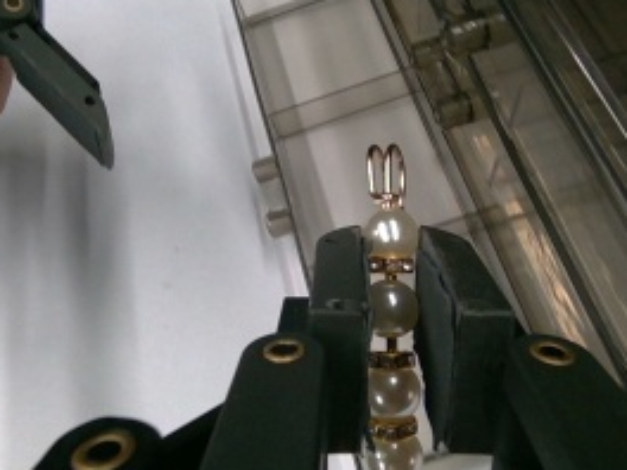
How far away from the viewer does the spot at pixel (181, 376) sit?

20.3cm from the camera.

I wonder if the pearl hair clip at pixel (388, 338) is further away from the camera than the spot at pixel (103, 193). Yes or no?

No.

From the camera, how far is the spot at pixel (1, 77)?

Around 19.1cm.

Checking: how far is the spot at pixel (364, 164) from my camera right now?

It's roughly 22.6cm from the lens.

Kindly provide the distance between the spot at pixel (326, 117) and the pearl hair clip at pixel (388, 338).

16.5cm

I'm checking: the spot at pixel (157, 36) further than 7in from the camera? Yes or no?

Yes.

